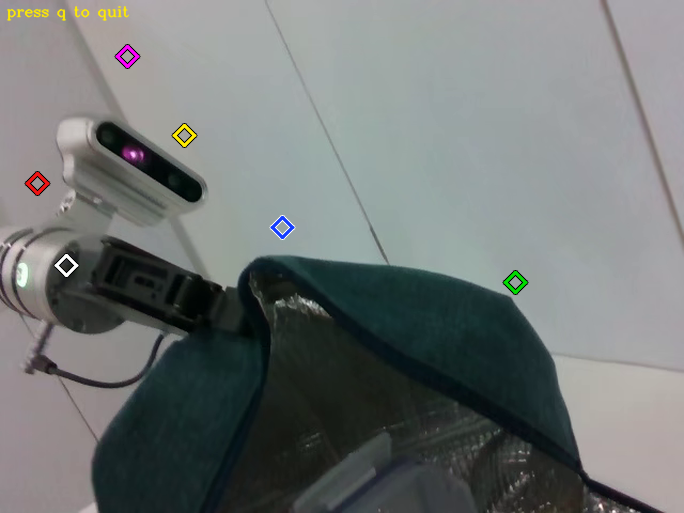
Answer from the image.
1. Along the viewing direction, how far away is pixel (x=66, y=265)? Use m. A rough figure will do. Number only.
0.35
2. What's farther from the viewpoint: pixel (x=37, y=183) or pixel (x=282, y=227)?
pixel (x=37, y=183)
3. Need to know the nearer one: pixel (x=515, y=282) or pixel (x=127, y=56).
pixel (x=515, y=282)
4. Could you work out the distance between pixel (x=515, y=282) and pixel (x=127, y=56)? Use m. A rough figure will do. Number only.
0.90
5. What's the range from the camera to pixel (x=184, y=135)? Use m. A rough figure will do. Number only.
1.16
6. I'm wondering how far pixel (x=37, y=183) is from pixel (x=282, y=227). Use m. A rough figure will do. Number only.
0.71
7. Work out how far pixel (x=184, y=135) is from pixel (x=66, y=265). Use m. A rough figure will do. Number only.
0.85
